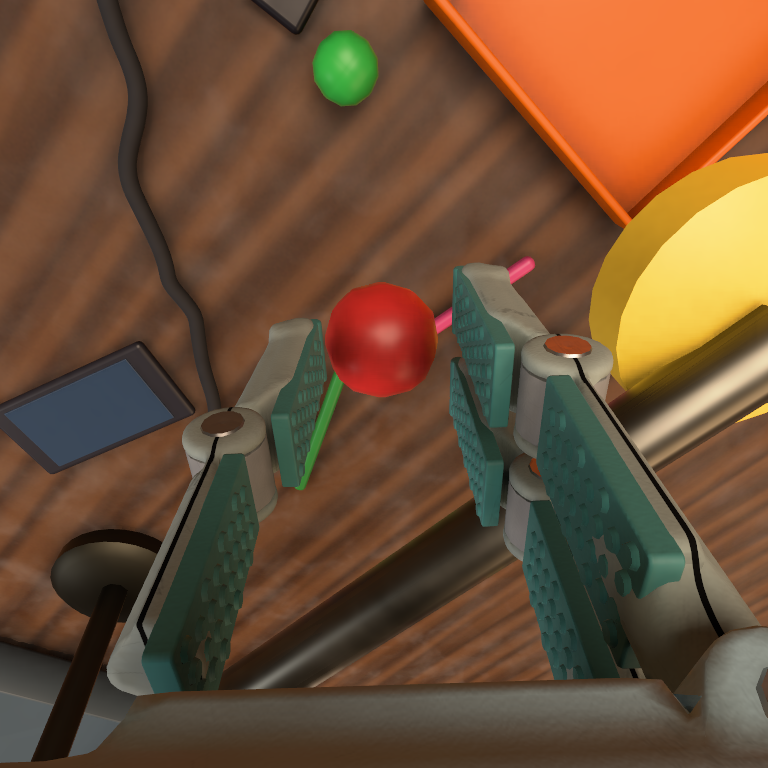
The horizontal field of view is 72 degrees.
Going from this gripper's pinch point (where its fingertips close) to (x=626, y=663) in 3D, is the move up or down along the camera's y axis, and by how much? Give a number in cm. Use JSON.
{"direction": "down", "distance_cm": 3.3}

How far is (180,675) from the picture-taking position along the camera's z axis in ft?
0.198

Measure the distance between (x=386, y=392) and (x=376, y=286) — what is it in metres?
0.031

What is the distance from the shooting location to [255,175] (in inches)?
12.45

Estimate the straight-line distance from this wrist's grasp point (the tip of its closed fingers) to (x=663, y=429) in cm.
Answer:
10.0

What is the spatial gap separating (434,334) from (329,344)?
0.101 feet

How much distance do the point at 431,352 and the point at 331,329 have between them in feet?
0.097

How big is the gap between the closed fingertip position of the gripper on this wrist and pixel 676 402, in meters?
0.101

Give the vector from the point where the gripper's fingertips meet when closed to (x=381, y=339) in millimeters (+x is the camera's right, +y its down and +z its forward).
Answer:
(-2, -11, 13)

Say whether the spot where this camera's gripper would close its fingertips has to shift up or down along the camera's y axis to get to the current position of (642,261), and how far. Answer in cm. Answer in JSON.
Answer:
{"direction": "up", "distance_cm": 3.8}

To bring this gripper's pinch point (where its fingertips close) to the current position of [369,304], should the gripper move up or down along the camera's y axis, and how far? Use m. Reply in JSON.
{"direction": "up", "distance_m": 0.020}

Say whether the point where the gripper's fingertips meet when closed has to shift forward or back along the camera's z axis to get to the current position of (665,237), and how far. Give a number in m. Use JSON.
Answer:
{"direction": "forward", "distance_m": 0.036}

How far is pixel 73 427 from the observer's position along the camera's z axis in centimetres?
38.9

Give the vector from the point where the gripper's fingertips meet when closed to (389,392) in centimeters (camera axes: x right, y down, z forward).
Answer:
(0.0, 0.4, 2.4)

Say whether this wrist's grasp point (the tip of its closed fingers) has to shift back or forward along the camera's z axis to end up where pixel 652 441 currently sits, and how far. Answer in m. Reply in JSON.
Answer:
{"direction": "forward", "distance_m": 0.043}

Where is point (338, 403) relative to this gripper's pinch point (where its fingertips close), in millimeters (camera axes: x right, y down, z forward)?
(-36, 17, 279)

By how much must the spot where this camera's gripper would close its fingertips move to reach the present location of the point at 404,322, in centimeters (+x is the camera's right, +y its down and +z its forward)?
(0.4, -1.5, 1.5)

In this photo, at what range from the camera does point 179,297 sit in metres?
0.343

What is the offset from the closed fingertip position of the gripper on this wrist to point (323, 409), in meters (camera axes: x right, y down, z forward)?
(-0.047, 0.021, 0.271)

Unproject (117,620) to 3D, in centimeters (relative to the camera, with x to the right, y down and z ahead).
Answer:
(-22.6, 20.0, 44.9)
